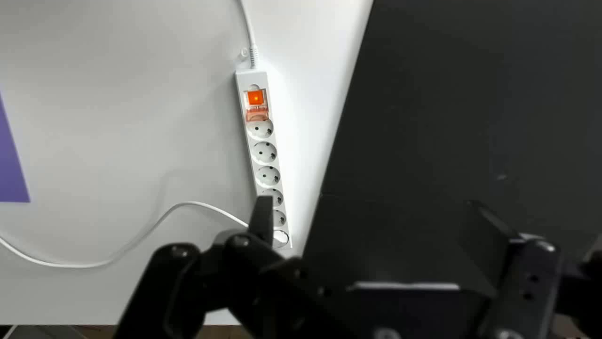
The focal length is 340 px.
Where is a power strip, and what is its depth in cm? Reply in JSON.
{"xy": [251, 78], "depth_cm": 50.3}
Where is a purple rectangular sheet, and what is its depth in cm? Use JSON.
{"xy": [13, 189], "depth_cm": 57.7}
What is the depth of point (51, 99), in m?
0.519
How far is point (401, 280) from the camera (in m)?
0.755
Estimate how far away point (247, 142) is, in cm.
57.7
